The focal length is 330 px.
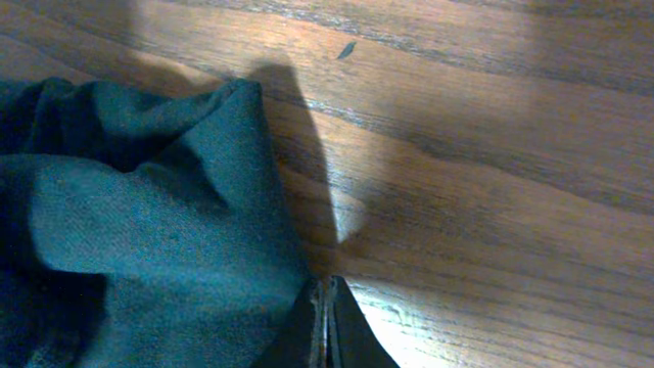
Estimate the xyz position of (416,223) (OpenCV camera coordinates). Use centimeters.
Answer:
(2.8, 1.2, 10.1)

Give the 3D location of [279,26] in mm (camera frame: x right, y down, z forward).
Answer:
(-14, -49, 103)

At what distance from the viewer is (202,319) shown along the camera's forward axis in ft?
0.37

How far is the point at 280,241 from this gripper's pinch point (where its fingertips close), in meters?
0.02

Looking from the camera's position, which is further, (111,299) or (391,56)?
(111,299)

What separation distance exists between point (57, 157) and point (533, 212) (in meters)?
0.14

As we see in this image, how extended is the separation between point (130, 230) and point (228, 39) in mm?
68

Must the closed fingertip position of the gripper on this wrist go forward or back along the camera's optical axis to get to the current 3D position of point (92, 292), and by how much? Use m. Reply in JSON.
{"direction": "forward", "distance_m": 0.025}

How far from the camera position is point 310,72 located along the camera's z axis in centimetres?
10.3

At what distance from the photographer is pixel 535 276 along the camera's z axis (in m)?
0.10

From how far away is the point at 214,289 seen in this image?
10.9 cm

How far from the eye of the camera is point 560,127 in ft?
0.30

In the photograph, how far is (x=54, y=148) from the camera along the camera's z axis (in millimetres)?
114

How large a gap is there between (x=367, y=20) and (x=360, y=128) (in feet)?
0.10

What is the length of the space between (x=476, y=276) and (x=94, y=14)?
0.15m

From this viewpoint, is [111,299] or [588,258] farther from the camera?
[111,299]

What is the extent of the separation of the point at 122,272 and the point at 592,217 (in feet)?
0.46

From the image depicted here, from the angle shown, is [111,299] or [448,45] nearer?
[448,45]

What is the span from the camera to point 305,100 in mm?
104

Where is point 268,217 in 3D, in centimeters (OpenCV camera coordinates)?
(-1.7, 1.0, 10.0)

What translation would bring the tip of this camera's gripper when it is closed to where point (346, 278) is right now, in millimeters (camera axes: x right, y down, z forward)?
(8, -4, 12)

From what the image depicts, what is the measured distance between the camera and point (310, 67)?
0.10 metres

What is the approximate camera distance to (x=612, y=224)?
0.09m

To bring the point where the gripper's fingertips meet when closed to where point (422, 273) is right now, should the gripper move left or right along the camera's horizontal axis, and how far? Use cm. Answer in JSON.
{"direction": "right", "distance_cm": 3.1}

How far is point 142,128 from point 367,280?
88 millimetres
